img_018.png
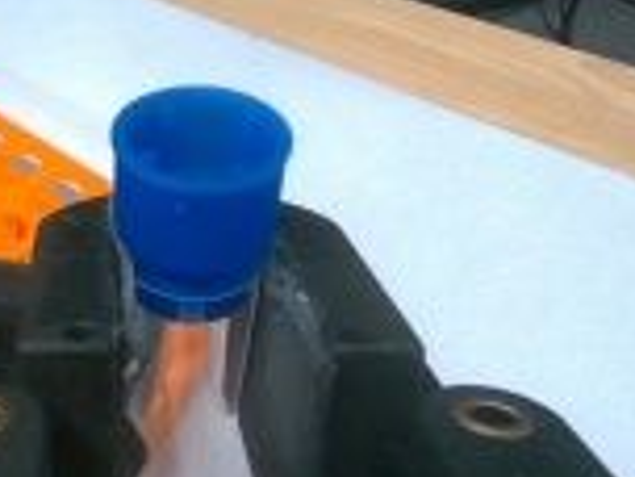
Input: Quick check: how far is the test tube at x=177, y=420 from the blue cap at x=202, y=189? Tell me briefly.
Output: 0.03 m or so.
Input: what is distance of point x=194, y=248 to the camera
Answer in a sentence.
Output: I'd estimate 0.07 m.
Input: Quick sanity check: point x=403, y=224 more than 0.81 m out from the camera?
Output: nope
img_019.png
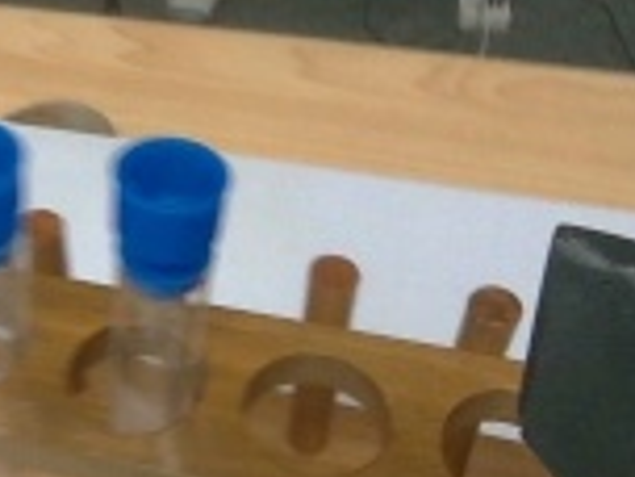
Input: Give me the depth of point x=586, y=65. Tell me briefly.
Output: 1.40 m from the camera.
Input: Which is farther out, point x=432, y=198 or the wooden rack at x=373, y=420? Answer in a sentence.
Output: It's point x=432, y=198.
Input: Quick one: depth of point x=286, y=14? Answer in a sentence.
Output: It's 1.45 m away.
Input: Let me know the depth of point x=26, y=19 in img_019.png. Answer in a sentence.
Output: Point x=26, y=19 in img_019.png sits about 0.39 m away.
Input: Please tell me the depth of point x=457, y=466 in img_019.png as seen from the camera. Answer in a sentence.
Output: I'd estimate 0.15 m.
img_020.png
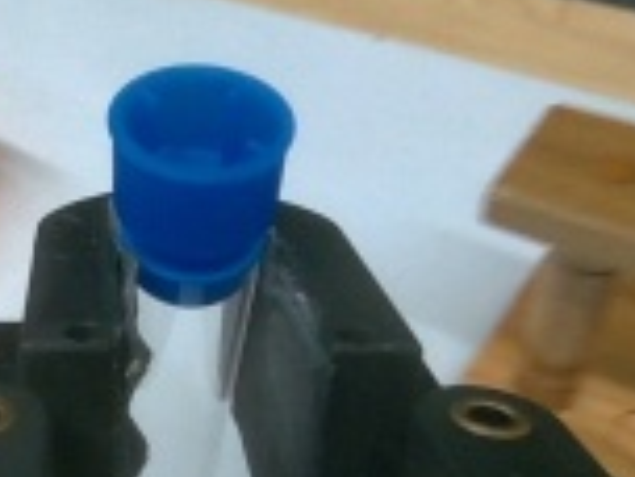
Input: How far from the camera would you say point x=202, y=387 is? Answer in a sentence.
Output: I'd estimate 0.09 m.
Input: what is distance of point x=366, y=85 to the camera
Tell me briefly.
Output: Depth: 0.37 m.
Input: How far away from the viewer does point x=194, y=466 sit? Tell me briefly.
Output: Looks like 0.10 m.
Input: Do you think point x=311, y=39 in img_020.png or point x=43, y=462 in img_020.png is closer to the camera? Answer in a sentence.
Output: The closer one is point x=43, y=462 in img_020.png.
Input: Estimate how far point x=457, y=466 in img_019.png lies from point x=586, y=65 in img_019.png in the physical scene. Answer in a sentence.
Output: That's roughly 1.32 m.
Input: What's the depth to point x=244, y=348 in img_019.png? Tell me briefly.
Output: Close to 0.15 m.
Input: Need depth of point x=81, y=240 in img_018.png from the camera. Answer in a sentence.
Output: Its depth is about 0.08 m.
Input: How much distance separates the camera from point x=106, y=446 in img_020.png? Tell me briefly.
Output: 0.08 m from the camera.
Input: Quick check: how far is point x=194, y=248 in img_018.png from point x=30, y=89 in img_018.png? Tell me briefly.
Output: About 0.37 m.
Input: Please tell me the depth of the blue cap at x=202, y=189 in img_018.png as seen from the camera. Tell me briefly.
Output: Estimated at 0.07 m.
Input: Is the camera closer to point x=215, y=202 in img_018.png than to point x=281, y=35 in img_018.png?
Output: yep
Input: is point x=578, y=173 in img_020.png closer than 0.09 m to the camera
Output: nope
